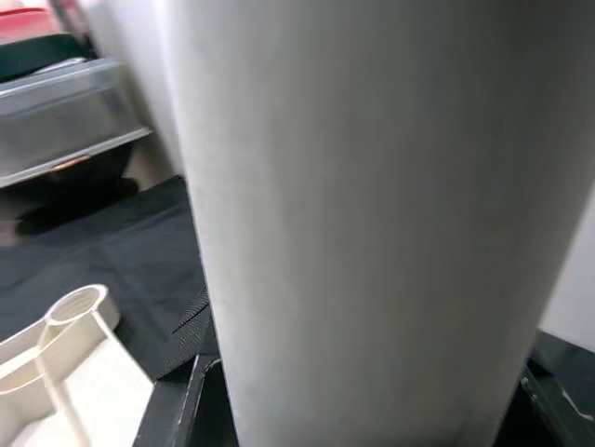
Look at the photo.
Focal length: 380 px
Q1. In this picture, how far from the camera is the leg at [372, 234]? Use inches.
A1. 1.7

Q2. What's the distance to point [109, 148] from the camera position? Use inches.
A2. 28.6

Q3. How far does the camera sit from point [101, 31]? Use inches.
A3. 29.8

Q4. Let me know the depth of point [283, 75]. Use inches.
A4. 1.5

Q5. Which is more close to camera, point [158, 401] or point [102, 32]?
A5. point [158, 401]

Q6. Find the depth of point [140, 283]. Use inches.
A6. 17.2

